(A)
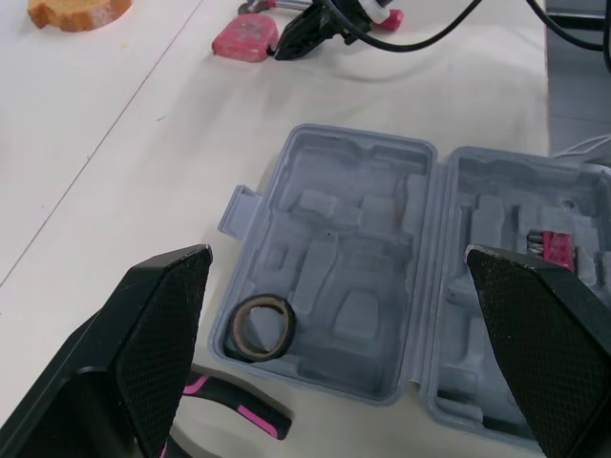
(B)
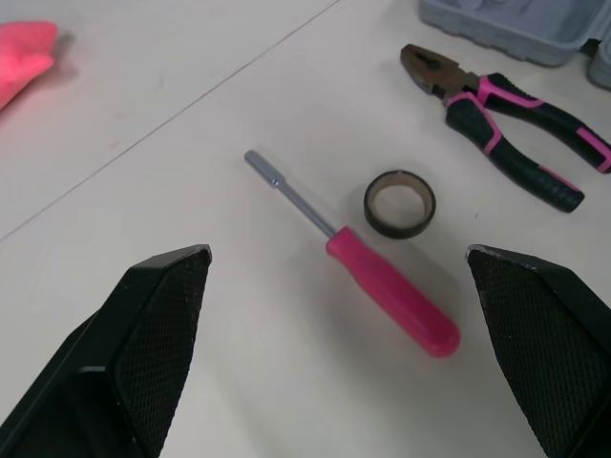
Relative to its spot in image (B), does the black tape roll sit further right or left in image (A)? left
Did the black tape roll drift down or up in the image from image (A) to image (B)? up
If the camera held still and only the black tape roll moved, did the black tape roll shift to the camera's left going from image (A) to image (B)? no
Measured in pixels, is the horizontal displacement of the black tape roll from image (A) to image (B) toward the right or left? right
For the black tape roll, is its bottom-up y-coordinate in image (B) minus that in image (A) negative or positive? positive
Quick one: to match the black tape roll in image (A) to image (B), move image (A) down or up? up
